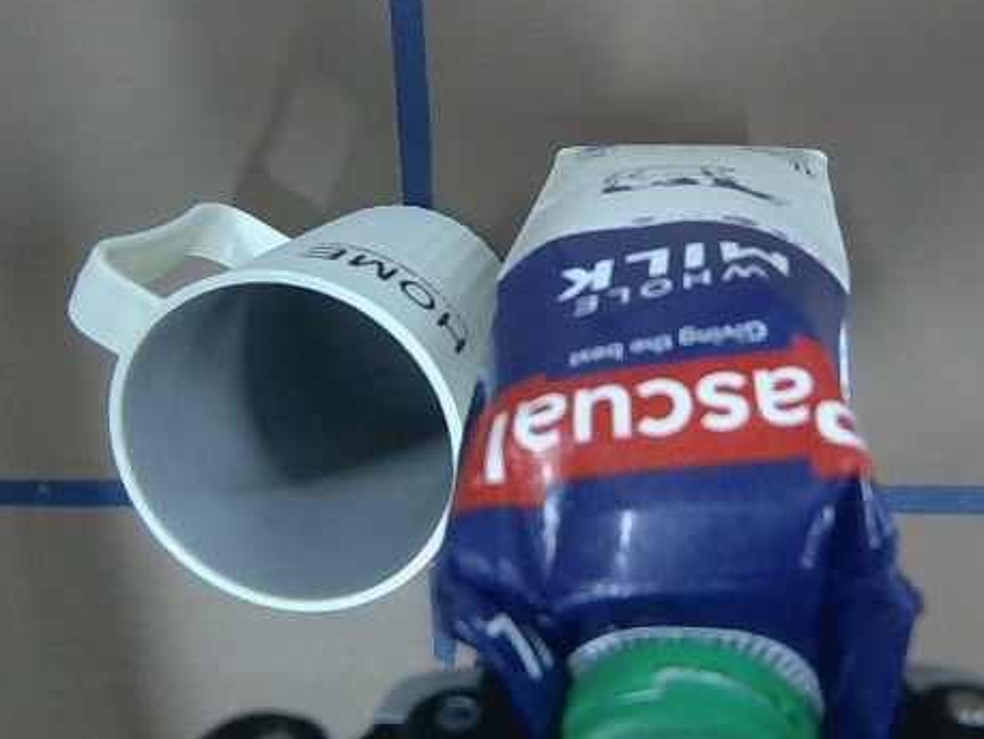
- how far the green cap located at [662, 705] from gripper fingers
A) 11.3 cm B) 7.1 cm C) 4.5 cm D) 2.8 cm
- C)
